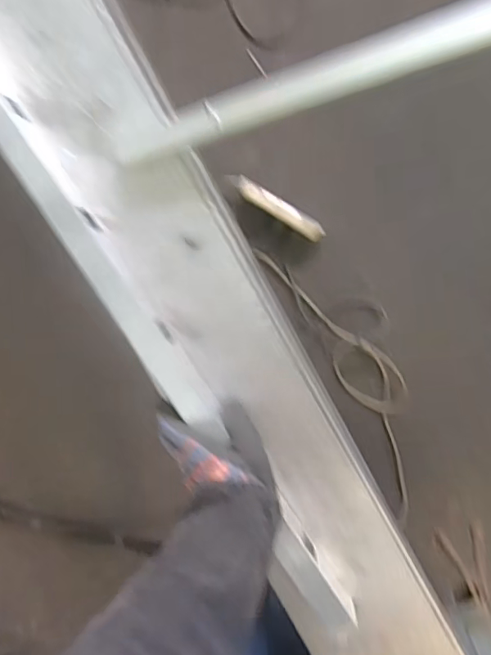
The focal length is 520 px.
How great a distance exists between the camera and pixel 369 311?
1.150 m

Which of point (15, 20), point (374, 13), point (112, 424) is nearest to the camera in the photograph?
point (15, 20)

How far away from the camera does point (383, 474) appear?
1.215 meters

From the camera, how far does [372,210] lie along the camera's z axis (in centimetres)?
110.6

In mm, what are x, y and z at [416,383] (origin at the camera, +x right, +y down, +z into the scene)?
(356, 116, 1123)

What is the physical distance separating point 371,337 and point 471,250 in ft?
0.856

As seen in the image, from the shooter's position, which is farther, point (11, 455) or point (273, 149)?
point (11, 455)

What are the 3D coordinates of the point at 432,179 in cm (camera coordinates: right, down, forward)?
(36.4, -29.2, 104.0)

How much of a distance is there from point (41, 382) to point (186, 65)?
82.5 cm

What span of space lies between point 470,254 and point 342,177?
30.0 centimetres

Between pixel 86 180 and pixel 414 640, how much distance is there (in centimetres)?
60.0

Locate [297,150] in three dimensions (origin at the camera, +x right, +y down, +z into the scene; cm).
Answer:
(11.0, -38.2, 111.4)

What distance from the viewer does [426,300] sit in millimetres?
1100

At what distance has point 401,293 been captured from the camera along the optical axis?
111.4 centimetres

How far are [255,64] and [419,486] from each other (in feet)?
3.209

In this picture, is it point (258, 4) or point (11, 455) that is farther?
point (11, 455)

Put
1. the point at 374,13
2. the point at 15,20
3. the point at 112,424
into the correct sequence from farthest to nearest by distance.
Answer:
the point at 112,424, the point at 374,13, the point at 15,20

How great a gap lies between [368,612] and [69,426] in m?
0.896

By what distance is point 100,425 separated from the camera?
1.228m

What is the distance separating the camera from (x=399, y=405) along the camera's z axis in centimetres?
116.0

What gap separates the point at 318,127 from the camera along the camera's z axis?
108.0cm

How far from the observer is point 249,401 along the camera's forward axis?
55.3cm
